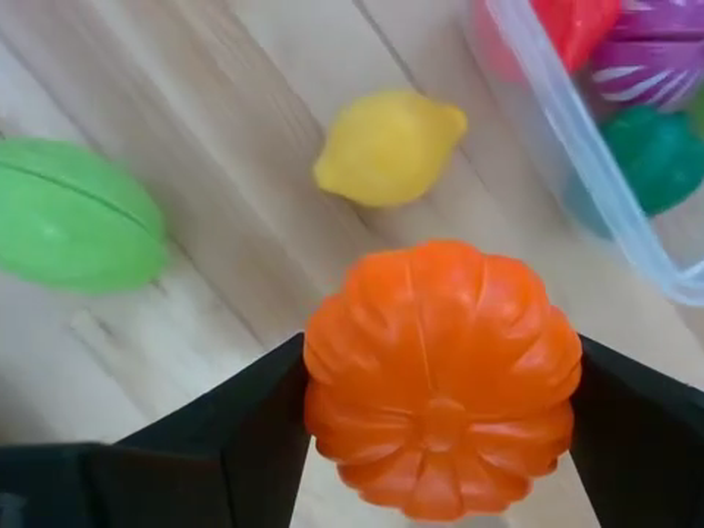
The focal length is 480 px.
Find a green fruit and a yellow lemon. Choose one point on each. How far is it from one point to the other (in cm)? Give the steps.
Green fruit: pixel (50, 213), depth ~ 14.5 cm
Yellow lemon: pixel (396, 132), depth ~ 16.7 cm
Offset across the image ~ 11.1 cm
Depth offset = 16.7 - 14.5 = 2.2 cm
Straight-line distance = sqrt(offset across the image**2 + depth offset**2) = sqrt(11.1**2 + 2.2**2) = 11.3 cm
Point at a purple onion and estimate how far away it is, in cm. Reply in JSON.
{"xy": [650, 74], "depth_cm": 18.5}
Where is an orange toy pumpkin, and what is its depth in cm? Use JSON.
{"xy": [442, 352], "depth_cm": 7.6}
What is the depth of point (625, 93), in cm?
19.2
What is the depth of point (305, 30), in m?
0.20
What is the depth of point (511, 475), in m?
0.08
